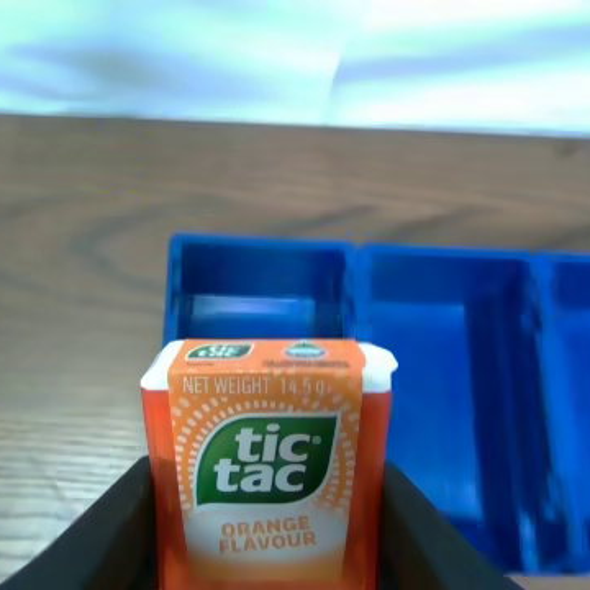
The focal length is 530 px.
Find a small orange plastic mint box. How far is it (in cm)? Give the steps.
Position in the image: (264, 408)
Edges: (153, 464), (382, 464)
Size in the image = 382 - 153 = 229 px
Real size ≈ 3.4 cm
Distance = focal length × real size / size in the image = 530 × 3.4 / 229 = 7.9 cm
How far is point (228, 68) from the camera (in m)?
0.324
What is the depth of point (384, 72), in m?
0.324
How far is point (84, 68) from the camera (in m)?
0.327
